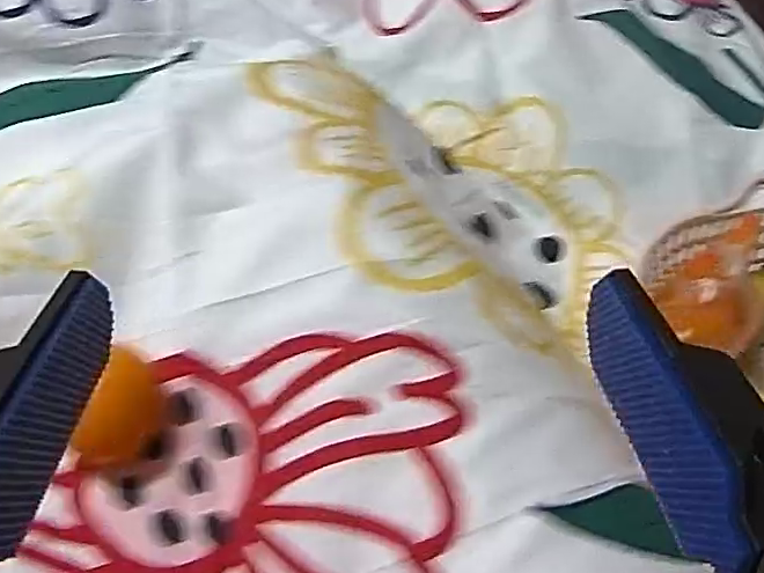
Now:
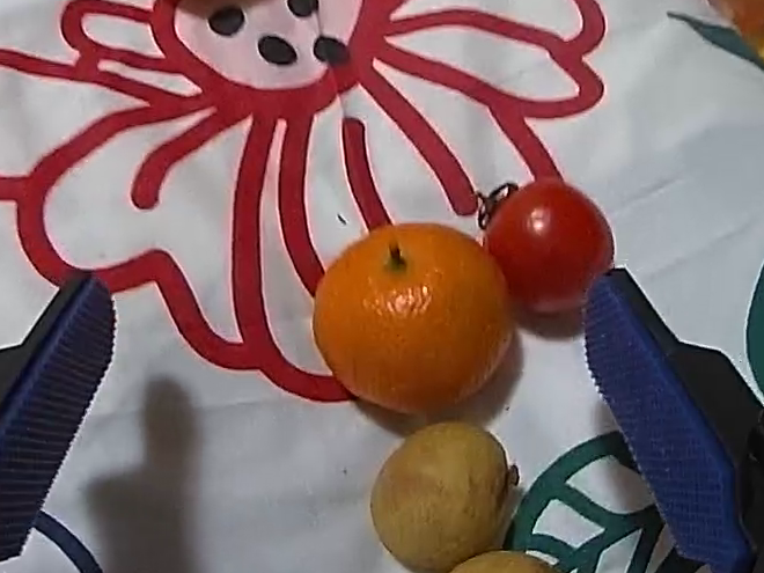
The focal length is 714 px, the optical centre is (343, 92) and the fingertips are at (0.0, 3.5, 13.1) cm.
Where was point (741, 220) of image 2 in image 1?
out of view
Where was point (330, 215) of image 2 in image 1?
out of view
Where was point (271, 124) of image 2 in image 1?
out of view
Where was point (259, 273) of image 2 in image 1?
out of view
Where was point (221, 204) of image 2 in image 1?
out of view
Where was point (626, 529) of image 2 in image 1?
out of view
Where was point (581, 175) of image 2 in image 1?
out of view
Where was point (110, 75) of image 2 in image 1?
[32, 546]
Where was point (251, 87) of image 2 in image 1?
[145, 564]
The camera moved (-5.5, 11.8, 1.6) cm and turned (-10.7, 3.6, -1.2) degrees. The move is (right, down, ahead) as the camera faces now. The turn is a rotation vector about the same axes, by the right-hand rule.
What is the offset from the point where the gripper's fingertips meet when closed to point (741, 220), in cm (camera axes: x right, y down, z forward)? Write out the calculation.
Same point in image 1: out of view, so can't triangulate
Depth by eye ~ 15.5 cm
Right of the camera ~ 9.9 cm
Down from the camera ~ 3.2 cm
From the fingertips = (right, down, depth) - fingertips = (9.9, 3.2, 15.5) - (0.0, 3.5, 13.1) = (9.9, -0.3, 2.4) cm
If I closed now, would that point be between the fingertips? no
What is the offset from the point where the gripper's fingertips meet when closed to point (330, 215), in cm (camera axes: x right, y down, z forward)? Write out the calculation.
Same point in image 1: out of view, so can't triangulate
Depth by eye ~ 17.4 cm
Right of the camera = (x - centre x) * depth / focal length = (330 - 343) * 17.4 / 714 = -0.3 cm
Down from the camera = (y - centre y) * depth / focal length = (215 - 92) * 17.4 / 714 = 3.0 cm
From the fingertips = (right, down, depth) - fingertips = (-0.3, 3.0, 17.4) - (0.0, 3.5, 13.1) = (-0.3, -0.5, 4.3) cm
If I closed now, would that point be between the fingertips? no
